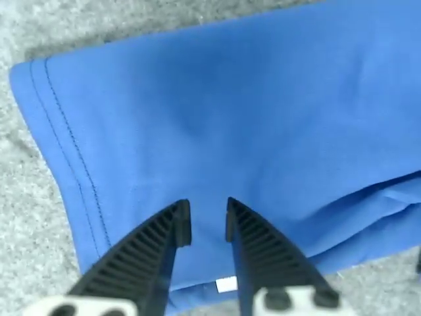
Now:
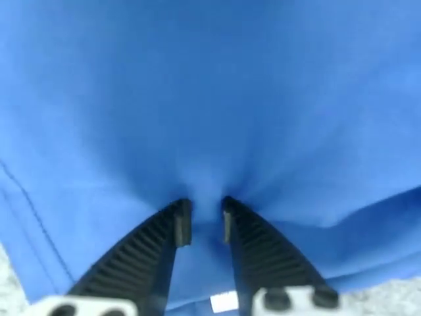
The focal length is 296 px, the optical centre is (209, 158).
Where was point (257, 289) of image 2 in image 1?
on the gripper
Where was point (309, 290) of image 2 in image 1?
on the gripper
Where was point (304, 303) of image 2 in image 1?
on the gripper
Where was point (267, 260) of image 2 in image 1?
on the gripper
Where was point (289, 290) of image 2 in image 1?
on the gripper
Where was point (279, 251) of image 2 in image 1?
on the gripper
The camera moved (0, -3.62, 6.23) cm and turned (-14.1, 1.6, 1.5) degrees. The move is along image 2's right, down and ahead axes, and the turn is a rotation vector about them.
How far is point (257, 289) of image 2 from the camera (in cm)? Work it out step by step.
In image 1: it moves with the camera, so can't triangulate
Depth ~ 8.1 cm
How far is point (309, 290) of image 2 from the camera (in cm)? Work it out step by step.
In image 1: it moves with the camera, so can't triangulate
Depth ~ 7.8 cm
